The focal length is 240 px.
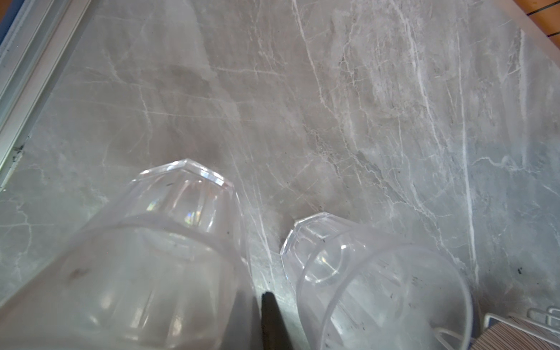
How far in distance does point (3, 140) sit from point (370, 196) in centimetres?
27.4

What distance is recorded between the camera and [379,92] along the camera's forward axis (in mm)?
210

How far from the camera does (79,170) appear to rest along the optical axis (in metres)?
0.15

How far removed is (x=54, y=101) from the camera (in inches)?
5.58

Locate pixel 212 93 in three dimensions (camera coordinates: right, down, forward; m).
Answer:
(-0.050, -0.056, 0.171)

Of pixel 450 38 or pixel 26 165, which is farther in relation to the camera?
pixel 450 38

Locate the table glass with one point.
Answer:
[366,293]

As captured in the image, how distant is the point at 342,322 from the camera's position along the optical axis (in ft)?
0.72

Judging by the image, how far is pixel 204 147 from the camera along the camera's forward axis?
6.80 inches

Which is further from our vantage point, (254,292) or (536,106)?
(536,106)

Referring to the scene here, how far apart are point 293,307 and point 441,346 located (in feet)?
0.52

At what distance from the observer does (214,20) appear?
0.17m

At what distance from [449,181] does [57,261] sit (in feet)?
1.06

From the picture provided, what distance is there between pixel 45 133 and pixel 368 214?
249 mm

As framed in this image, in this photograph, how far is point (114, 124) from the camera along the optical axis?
0.15m

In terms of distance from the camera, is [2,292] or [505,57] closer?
[2,292]

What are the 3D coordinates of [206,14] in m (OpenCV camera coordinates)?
(-0.052, -0.107, 0.164)

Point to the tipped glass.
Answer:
[158, 255]

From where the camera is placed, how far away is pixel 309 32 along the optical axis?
0.615 ft
